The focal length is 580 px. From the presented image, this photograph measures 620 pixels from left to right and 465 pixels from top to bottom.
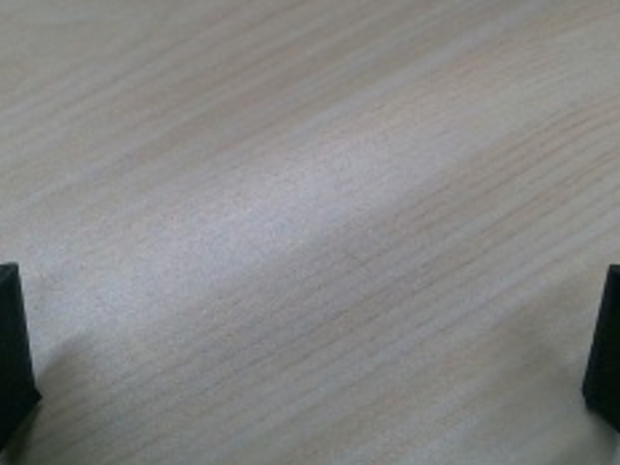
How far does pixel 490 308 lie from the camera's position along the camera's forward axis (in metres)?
0.108

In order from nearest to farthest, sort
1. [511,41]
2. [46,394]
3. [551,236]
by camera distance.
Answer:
[46,394], [551,236], [511,41]

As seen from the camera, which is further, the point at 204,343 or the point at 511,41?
the point at 511,41

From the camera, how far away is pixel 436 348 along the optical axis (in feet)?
0.338

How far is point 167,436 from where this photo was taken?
0.092 meters

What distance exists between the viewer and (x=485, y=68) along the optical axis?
135 millimetres

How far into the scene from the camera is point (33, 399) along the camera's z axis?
91 millimetres

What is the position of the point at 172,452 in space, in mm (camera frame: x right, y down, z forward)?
(-22, 36, 91)

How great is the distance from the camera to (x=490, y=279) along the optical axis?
110 millimetres

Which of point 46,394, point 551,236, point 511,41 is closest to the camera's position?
point 46,394

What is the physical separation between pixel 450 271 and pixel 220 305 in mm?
43

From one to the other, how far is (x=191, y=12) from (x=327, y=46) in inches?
1.32

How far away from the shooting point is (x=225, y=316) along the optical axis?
10.3cm

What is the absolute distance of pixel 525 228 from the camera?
0.116 metres

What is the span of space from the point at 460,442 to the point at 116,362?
59mm

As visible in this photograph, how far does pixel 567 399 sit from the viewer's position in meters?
0.101

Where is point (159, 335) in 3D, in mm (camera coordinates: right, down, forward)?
(-27, 18, 100)

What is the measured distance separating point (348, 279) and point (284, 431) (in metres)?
0.030

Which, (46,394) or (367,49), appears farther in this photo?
(367,49)

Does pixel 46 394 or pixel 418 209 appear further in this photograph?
pixel 418 209

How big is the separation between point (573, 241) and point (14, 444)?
107 mm

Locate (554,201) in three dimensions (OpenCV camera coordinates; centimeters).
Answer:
(4.8, -0.6, 11.9)
